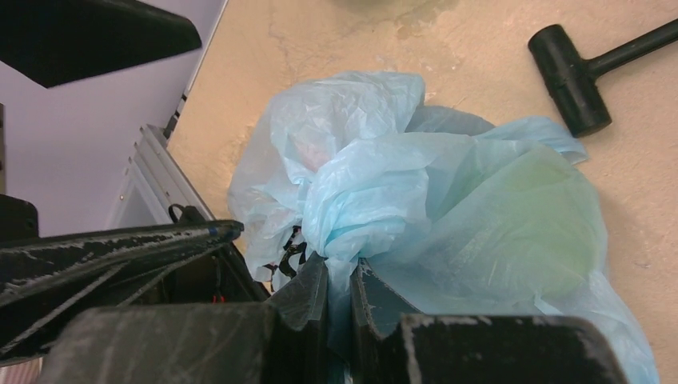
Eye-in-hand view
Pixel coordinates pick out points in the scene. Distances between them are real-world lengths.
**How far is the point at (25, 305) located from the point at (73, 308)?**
0.013 m

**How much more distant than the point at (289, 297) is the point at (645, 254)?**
0.111 m

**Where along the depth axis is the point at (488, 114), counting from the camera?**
0.256 m

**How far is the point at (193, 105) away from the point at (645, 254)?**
0.517 m

